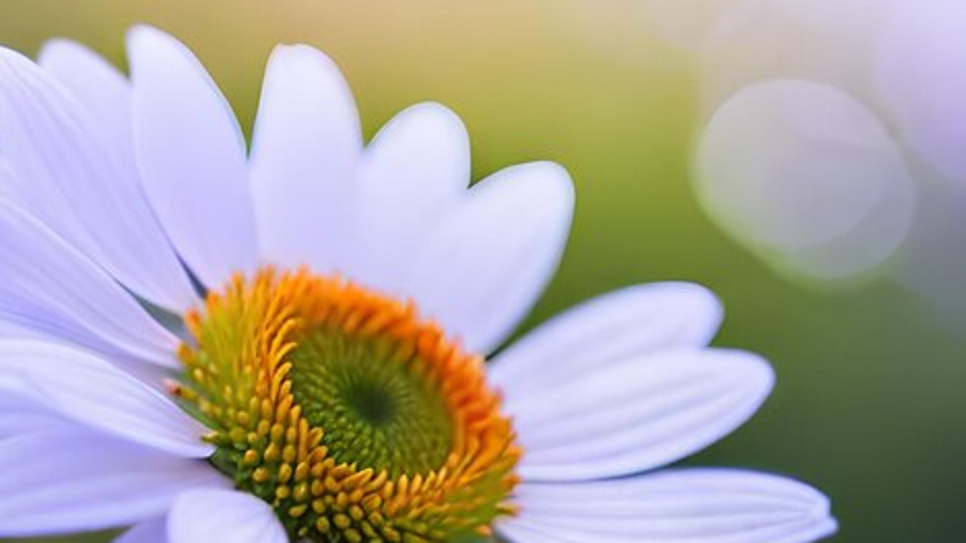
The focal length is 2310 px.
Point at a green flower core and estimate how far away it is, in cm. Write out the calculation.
Location: (351, 418)
Endpoints: (203, 310), (492, 521)
Size in the image = sqrt((492 - 203)^2 + (521 - 310)^2) = 358 px
Actual size ≈ 2.2 cm
Depth = focal length * actual size / size in the image = 2310 * 2.2 / 358 = 14.2 cm
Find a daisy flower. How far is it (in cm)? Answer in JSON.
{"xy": [329, 432], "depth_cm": 14.2}
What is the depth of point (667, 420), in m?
0.15
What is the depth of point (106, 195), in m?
0.14
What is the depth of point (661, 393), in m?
0.15
